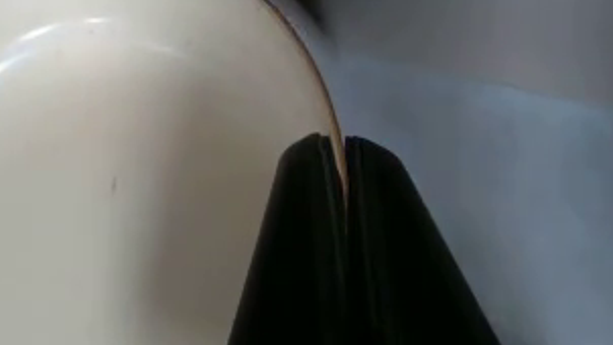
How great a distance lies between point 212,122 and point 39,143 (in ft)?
0.160

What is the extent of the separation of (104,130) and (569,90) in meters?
0.536

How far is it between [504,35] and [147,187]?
525 millimetres

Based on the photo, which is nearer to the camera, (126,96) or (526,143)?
(126,96)

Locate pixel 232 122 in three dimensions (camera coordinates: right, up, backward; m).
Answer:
(-0.018, 0.012, -0.159)

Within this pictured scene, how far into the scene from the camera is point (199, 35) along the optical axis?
162 millimetres

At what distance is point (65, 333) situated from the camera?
16.2cm

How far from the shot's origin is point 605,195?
682 millimetres

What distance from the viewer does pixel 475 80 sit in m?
0.663

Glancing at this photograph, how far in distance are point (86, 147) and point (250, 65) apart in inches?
1.96

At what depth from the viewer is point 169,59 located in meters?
0.167

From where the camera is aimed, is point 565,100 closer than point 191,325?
No

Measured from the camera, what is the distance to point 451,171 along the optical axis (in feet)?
2.424

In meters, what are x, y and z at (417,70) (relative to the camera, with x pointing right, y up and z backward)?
(0.113, 0.105, -0.686)

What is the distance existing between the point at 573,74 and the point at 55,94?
1.767 ft

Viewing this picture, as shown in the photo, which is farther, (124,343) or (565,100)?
(565,100)

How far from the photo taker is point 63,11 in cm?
17.2

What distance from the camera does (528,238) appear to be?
2.325ft

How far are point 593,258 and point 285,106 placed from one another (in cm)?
61.7

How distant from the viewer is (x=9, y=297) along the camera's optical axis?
0.166 metres

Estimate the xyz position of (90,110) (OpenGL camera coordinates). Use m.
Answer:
(-0.056, 0.016, -0.172)
